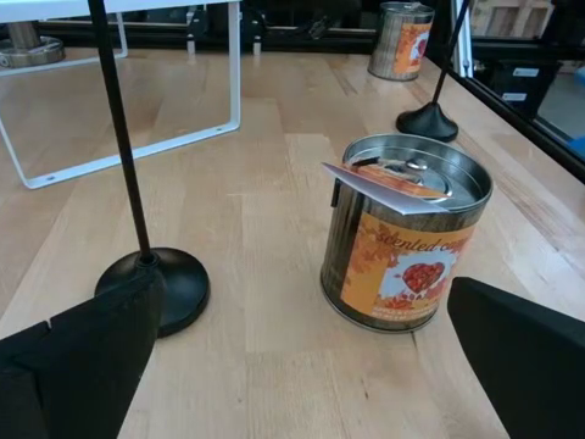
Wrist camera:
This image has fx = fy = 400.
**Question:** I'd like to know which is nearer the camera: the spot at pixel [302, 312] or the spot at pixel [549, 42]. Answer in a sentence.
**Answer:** Between the spot at pixel [302, 312] and the spot at pixel [549, 42], the lens is nearest to the spot at pixel [302, 312].

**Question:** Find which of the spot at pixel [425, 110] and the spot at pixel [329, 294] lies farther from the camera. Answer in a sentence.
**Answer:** Measured from the camera, the farther of the spot at pixel [425, 110] and the spot at pixel [329, 294] is the spot at pixel [425, 110].

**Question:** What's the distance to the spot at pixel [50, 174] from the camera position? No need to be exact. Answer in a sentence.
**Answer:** From the viewpoint of this photo, the spot at pixel [50, 174] is 32 cm away.

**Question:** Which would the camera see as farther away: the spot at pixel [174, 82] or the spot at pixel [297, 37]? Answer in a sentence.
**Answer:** Ranking the spot at pixel [174, 82] and the spot at pixel [297, 37] by depth, the farther comes out as the spot at pixel [297, 37].

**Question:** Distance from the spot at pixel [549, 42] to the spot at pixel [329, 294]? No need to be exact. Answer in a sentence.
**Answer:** As the crow flies, the spot at pixel [329, 294] to the spot at pixel [549, 42] is 75 cm.

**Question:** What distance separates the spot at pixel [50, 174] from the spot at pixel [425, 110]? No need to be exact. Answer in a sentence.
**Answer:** Going straight from the spot at pixel [50, 174] to the spot at pixel [425, 110] covers 39 cm.

